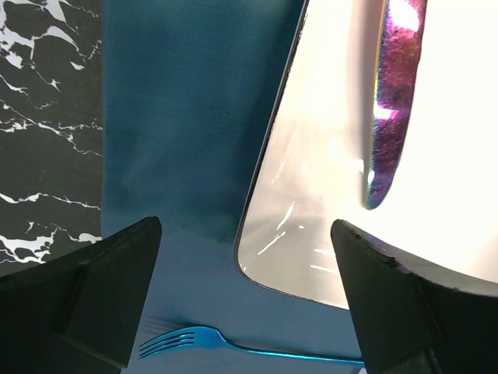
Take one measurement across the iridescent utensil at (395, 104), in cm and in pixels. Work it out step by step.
Real size ≈ 1.5 cm
Endpoints: (374, 101), (410, 106)
Apparent size = √((410 − 374)² + (106 − 101)²) = 36 px
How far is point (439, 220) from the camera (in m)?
0.158
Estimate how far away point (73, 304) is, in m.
0.081
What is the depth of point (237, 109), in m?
0.151
